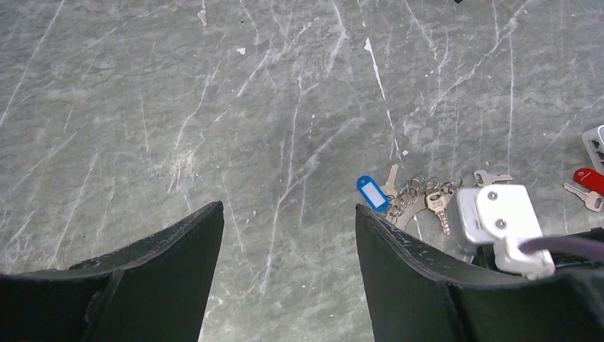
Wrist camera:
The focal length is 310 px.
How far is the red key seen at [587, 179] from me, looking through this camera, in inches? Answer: roughly 15.5 in
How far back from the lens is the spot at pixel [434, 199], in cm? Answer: roughly 38.3 cm
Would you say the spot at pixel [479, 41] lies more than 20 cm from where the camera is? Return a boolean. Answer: true
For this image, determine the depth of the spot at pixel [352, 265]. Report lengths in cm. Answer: roughly 35.9 cm
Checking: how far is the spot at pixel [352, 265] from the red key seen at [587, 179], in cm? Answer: roughly 32.9 cm
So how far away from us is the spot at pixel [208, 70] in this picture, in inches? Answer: roughly 16.1 in
